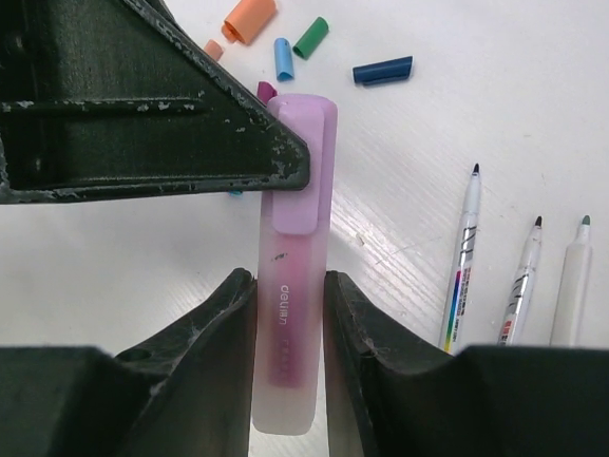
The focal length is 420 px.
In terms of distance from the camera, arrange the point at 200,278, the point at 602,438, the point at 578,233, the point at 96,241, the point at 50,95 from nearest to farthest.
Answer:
the point at 602,438, the point at 50,95, the point at 578,233, the point at 200,278, the point at 96,241

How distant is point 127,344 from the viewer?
287 millimetres

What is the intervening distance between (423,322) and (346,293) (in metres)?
0.160

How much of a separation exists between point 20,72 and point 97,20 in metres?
0.023

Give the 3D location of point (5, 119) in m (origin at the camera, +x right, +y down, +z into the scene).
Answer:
(-0.073, -0.027, 0.099)

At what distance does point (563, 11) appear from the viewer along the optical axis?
0.931 ft

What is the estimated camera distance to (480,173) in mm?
270

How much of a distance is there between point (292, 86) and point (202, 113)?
20.9 cm

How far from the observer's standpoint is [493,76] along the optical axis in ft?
0.927

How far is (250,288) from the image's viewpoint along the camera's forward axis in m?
0.124

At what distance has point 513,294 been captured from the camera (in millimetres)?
248

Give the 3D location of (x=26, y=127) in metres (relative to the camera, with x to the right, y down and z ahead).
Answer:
(-0.071, -0.026, 0.104)

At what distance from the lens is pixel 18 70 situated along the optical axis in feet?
0.332

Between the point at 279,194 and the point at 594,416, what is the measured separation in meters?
0.107

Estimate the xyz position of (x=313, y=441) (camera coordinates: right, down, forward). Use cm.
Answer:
(0.6, 13.1, 25.2)

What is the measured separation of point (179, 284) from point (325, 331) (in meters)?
0.181

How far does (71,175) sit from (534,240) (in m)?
0.247

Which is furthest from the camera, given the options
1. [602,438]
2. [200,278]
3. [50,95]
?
[200,278]

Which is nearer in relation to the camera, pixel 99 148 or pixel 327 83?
pixel 99 148

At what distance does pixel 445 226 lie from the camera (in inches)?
10.50

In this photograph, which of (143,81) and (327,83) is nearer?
(143,81)

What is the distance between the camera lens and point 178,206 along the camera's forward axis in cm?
30.3

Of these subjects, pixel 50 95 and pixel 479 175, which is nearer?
pixel 50 95
